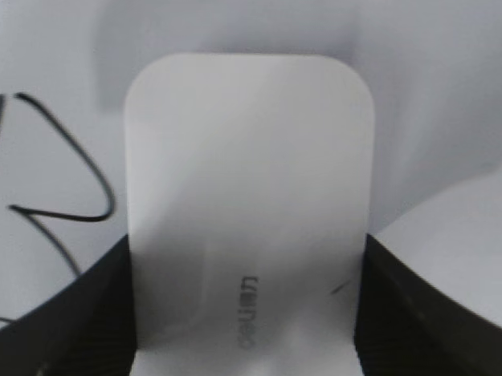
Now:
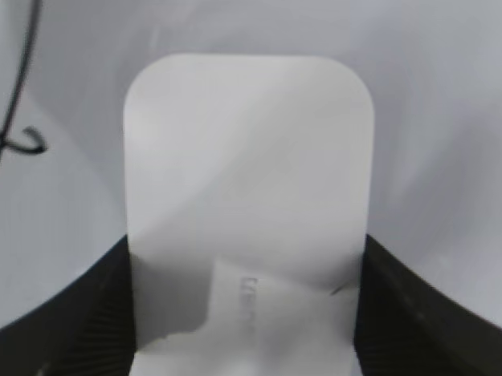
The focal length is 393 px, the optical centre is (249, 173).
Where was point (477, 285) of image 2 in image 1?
hidden
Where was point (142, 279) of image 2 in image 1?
moved
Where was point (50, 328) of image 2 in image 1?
on the gripper
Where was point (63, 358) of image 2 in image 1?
on the gripper
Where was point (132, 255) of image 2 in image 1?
on the gripper
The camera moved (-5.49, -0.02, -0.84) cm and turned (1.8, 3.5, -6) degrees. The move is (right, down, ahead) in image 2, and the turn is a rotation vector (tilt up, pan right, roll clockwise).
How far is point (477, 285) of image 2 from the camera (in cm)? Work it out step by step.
In image 1: hidden, so can't triangulate
Depth ≈ 14.1 cm
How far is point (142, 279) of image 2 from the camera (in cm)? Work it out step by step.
In image 1: it moved, so can't triangulate
Depth ≈ 10.2 cm
